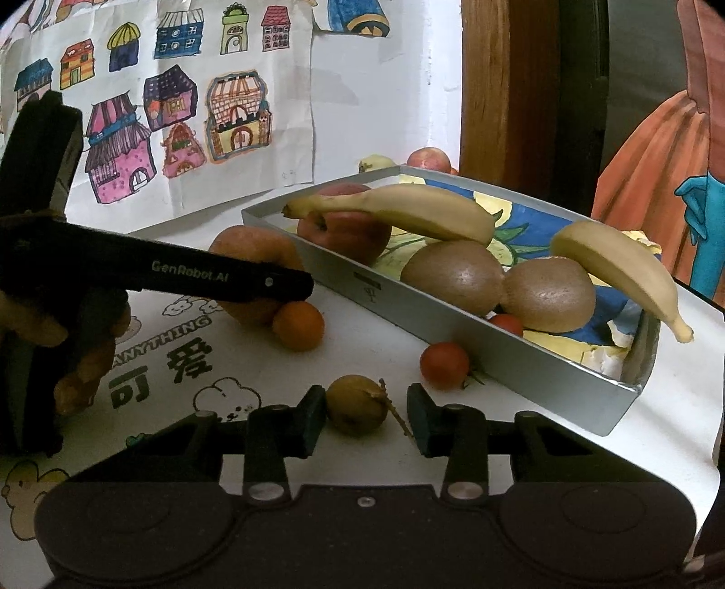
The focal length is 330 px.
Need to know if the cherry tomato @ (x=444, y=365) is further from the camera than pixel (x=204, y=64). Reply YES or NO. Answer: NO
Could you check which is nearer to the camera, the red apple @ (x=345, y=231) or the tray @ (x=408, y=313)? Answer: the tray
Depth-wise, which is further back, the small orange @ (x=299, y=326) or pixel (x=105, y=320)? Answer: the small orange @ (x=299, y=326)
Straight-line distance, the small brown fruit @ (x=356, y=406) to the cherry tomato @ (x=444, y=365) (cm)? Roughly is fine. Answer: 5cm
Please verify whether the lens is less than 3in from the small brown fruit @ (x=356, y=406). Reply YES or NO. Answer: NO
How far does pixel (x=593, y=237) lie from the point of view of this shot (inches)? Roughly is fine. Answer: 7in
